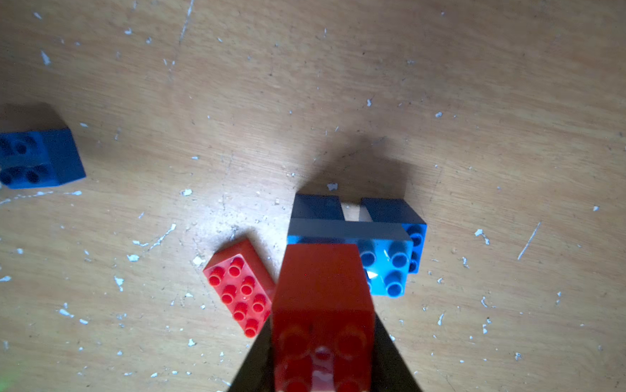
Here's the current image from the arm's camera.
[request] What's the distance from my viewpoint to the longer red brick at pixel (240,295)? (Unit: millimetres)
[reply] 174 mm.
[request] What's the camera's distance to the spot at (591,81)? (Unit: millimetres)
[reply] 148 mm.
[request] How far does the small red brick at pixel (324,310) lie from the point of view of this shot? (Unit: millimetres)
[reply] 69 mm.
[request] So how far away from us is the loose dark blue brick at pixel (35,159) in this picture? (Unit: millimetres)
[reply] 141 mm.
